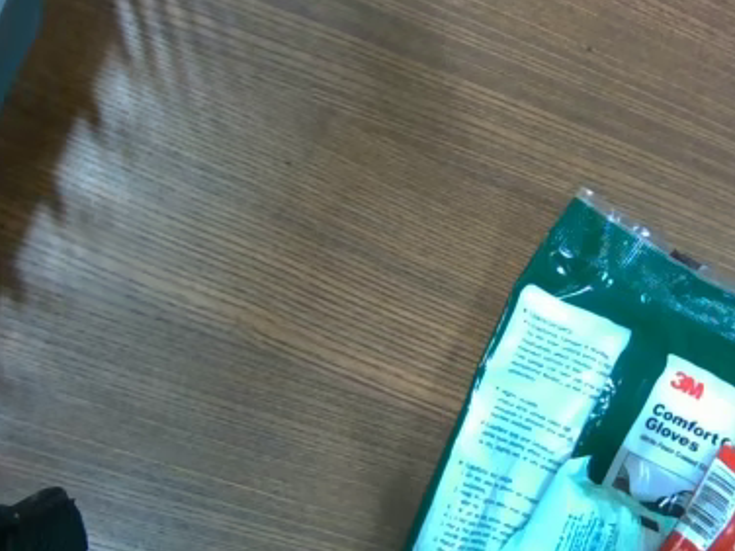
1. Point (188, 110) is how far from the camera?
roughly 268 mm
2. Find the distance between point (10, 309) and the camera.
roughly 263 mm
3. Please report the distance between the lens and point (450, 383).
roughly 271 mm
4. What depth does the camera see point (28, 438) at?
roughly 262 mm
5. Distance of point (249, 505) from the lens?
roughly 266 mm
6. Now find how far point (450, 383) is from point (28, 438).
roughly 169 mm
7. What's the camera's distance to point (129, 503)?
roughly 264 mm
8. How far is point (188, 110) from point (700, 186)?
roughly 227 mm
